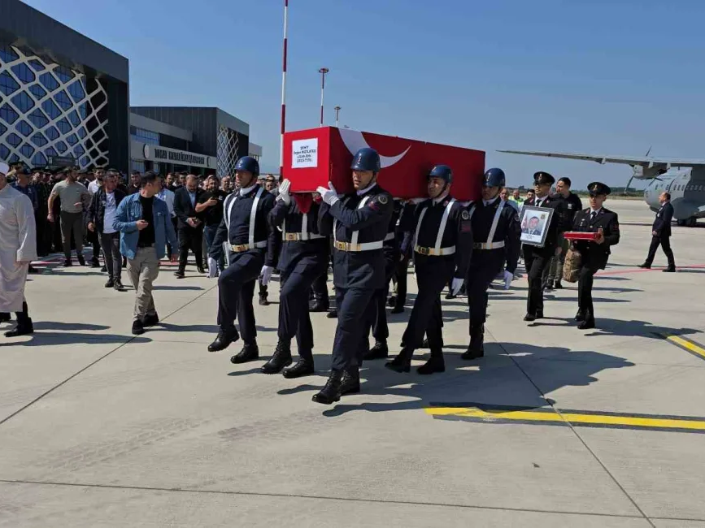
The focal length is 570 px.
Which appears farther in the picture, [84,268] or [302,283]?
[84,268]

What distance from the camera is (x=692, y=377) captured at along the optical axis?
5.50m

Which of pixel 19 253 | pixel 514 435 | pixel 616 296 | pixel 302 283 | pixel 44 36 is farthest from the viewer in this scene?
pixel 44 36

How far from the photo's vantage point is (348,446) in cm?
375

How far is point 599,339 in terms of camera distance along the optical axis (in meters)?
6.96

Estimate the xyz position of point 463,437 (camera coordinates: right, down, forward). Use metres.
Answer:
(0.77, 1.21, 3.93)

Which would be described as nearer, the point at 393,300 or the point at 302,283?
the point at 302,283

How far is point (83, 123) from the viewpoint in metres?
35.2

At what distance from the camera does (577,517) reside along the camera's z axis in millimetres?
2962

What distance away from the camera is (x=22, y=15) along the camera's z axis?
1025 inches

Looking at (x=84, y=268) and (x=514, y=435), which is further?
(x=84, y=268)

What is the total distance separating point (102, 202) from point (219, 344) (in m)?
6.07

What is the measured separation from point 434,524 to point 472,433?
4.06 ft

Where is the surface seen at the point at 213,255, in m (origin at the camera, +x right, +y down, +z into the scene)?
(-1.49, -0.09, 6.05)

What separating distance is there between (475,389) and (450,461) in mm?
1494

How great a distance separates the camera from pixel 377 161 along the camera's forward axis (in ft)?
15.0

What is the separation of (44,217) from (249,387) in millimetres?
9992

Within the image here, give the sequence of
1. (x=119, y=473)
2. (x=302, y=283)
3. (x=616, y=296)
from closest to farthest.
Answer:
1. (x=119, y=473)
2. (x=302, y=283)
3. (x=616, y=296)

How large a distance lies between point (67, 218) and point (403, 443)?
969 centimetres

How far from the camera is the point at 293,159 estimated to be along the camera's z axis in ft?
16.6

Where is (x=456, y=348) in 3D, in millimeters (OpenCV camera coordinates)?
(1164, 951, 6338)

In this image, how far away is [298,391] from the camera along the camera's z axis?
4.80m

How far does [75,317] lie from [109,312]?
1.47 ft
